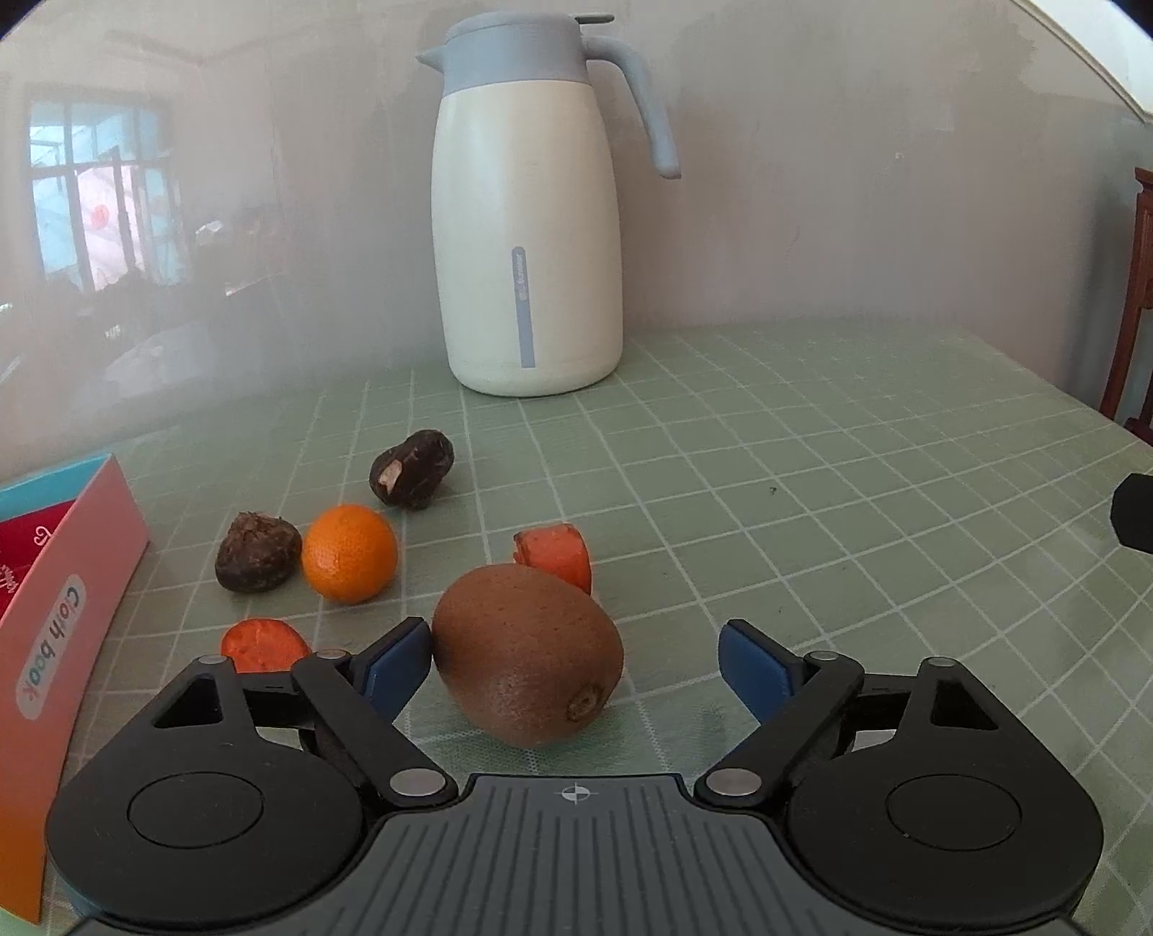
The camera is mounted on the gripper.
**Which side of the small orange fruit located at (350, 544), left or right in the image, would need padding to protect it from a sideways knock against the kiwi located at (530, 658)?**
Right.

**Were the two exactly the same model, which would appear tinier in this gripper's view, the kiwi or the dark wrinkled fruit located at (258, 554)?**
The dark wrinkled fruit.

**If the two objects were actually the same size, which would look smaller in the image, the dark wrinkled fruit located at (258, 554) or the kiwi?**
The dark wrinkled fruit.

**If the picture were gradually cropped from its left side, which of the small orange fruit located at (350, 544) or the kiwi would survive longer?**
The kiwi.

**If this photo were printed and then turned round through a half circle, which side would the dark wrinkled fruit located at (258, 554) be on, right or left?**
Right.

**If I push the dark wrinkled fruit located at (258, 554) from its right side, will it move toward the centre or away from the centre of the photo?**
Away from the centre.

